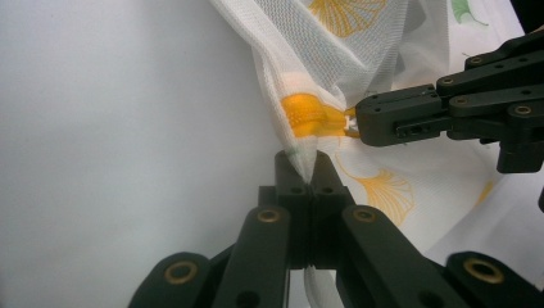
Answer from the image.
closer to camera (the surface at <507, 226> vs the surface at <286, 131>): surface at <286, 131>
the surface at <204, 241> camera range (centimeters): 15.0
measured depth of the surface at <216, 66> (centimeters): 16.9
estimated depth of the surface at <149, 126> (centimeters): 14.8
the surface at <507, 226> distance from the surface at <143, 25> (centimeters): 35.4
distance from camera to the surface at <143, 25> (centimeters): 15.5
